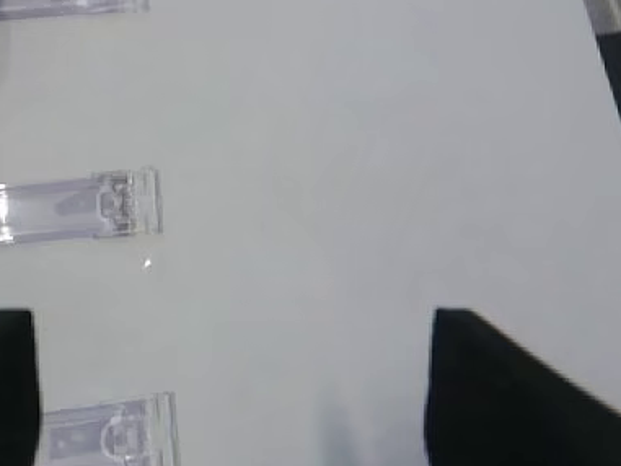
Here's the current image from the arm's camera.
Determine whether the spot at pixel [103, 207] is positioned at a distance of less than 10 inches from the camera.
no
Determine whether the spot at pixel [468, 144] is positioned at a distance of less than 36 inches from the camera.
yes
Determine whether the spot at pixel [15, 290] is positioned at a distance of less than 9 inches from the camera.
no
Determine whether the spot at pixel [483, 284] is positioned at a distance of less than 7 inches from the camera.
no
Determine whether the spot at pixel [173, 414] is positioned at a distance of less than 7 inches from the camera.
no
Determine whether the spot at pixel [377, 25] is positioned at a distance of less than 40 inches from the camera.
yes
